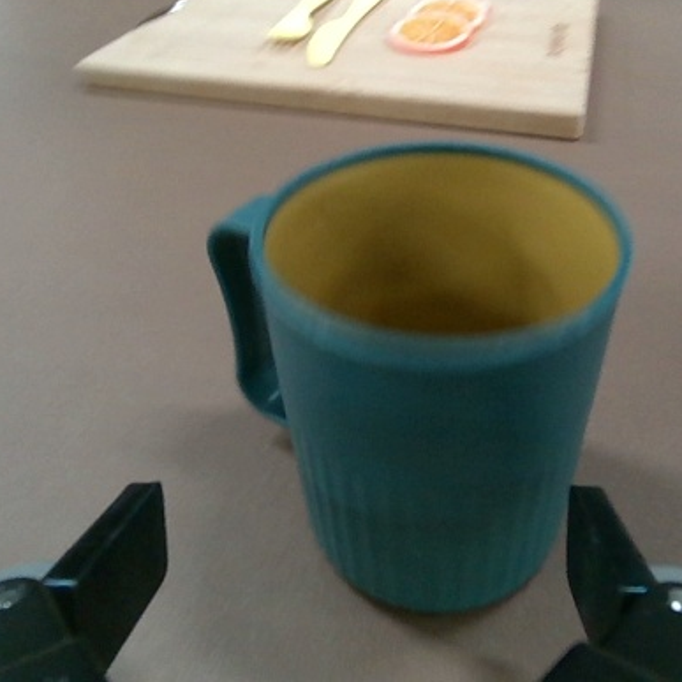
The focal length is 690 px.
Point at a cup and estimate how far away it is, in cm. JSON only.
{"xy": [439, 348], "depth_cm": 12.5}
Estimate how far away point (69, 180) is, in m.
0.357
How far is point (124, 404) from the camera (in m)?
0.234
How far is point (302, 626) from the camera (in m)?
0.174
